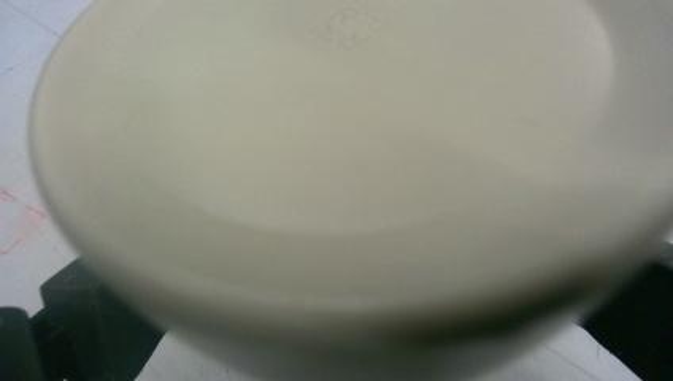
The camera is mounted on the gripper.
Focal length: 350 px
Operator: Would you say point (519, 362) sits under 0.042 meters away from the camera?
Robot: Nope.
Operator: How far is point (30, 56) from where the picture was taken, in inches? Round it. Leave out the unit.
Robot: 10
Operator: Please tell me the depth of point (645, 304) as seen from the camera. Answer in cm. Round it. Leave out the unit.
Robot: 6
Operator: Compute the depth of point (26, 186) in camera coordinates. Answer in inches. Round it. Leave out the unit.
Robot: 7
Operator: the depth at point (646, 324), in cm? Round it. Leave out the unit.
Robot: 6
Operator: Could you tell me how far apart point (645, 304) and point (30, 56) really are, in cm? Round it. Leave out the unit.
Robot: 37
